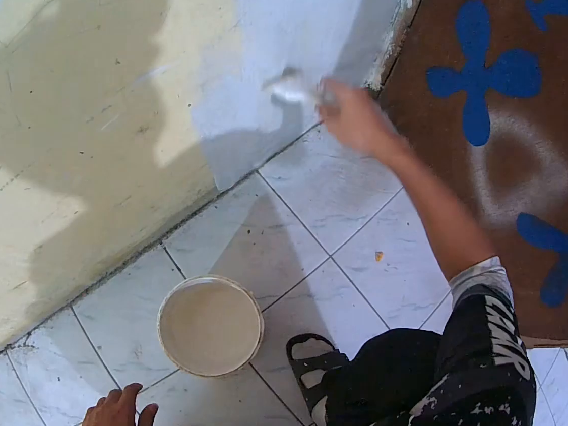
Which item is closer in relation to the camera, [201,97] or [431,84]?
[201,97]

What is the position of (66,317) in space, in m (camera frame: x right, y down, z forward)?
(-0.544, 0.287, 0.623)

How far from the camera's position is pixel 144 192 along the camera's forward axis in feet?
1.603

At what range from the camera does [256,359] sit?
2.138 ft

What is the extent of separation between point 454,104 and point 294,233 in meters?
0.493

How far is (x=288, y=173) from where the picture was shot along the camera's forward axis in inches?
31.42

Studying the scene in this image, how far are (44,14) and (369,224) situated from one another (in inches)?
30.13

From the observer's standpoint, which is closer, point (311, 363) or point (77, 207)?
point (77, 207)

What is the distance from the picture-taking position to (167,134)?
0.419 meters

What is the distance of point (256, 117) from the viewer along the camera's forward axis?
0.575 m

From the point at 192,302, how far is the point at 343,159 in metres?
0.542

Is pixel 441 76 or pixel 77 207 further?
pixel 441 76

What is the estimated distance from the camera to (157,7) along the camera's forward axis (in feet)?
0.783

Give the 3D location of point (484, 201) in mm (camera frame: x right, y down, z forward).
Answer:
(484, -18, 626)

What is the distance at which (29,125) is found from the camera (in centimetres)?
22.8

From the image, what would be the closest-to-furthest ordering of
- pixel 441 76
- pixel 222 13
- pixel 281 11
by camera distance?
pixel 222 13 → pixel 281 11 → pixel 441 76

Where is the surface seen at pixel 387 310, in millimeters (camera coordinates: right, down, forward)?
(262, 240, 710)

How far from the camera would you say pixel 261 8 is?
343mm

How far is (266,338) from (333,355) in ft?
0.512

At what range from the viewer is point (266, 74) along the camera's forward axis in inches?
18.79

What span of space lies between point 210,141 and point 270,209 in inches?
10.92

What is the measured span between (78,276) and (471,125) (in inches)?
36.44

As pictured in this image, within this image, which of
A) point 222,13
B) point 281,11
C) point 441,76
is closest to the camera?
point 222,13
